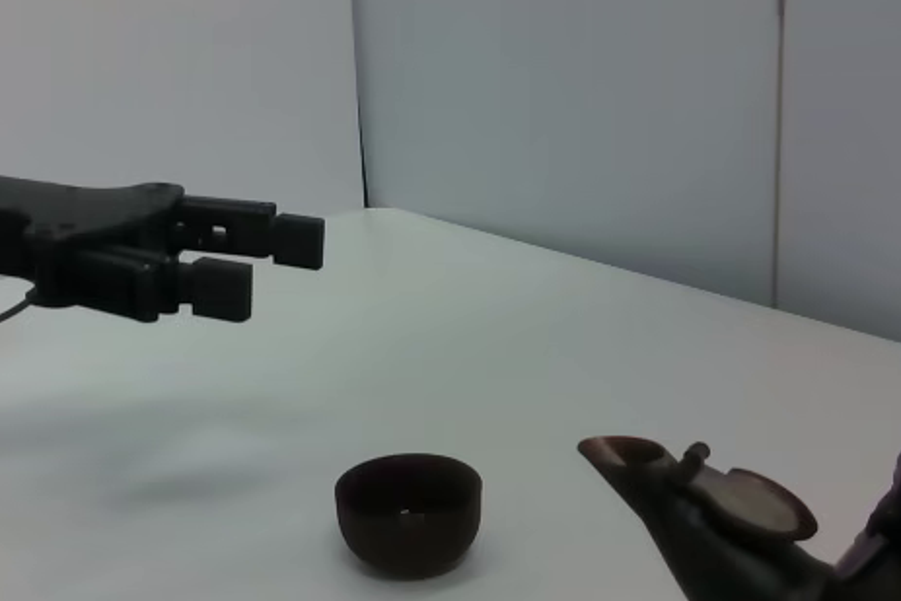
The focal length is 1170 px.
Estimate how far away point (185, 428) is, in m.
0.544
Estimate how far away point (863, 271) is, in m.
0.616
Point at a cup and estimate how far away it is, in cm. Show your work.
Location: (409, 514)
Opposite edges: (337, 517), (481, 517)
Size in pixels = 481 - 337 = 144 px
Physical size ≈ 4.9 cm
Depth = focal length × physical size / size in pixels = 1170 × 4.9 / 144 = 39.8 cm
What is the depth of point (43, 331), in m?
0.711
